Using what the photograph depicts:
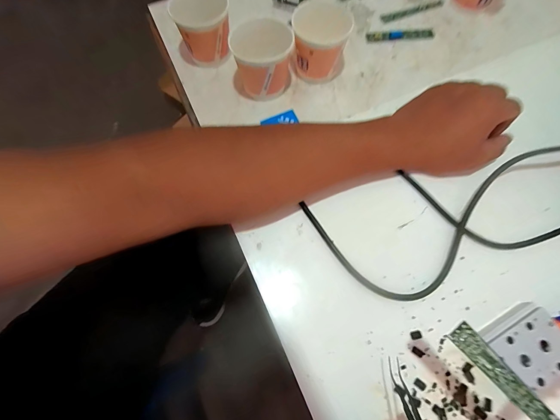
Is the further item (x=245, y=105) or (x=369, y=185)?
(x=245, y=105)

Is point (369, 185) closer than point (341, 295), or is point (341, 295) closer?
point (341, 295)

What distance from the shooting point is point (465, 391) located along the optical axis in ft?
0.897

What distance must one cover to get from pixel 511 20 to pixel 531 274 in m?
0.370

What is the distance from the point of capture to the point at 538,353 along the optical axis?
26.4 cm

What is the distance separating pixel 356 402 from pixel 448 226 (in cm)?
19.2

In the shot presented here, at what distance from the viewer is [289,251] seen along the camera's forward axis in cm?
31.5

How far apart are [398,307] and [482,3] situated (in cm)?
42.5

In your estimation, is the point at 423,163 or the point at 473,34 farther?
the point at 473,34

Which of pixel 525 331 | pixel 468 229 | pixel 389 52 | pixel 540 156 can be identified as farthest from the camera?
pixel 389 52

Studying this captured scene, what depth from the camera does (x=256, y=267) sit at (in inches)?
12.15

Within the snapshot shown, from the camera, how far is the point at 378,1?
17.59 inches

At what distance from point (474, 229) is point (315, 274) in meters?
0.169

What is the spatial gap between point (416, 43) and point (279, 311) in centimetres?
39.7

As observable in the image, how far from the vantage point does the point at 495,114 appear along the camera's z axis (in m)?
0.302

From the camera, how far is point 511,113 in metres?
0.312

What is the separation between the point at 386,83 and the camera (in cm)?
39.9

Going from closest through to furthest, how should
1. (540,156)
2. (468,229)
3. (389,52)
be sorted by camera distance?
(468,229)
(540,156)
(389,52)

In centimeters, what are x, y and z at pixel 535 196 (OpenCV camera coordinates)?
(27.7, -1.5, 33.2)

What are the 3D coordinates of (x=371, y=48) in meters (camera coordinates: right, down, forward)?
(0.126, -0.223, 0.418)

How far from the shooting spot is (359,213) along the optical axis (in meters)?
0.329

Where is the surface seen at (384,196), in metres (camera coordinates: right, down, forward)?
(0.114, -0.014, 0.335)

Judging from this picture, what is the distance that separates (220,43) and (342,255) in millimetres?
292
